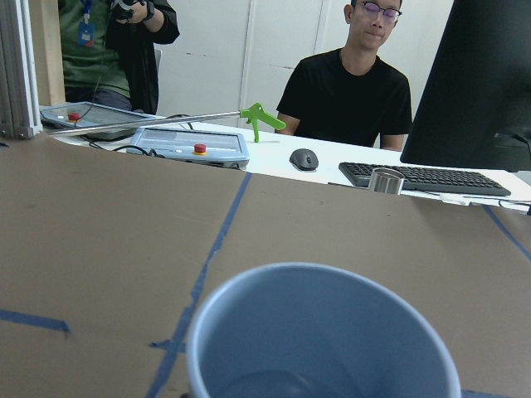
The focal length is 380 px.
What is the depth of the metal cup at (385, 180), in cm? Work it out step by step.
True size ≈ 5.4 cm
Opposite edges: (371, 177), (402, 185)
Size in pixels = √((402 − 371)² + (185 − 177)²) = 32 px
Distance from the camera = focal length × true size / size in pixels = 380 × 5.4 / 32 = 64.1 cm
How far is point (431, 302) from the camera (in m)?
0.389
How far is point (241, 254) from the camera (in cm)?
42.6
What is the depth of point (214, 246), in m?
0.434
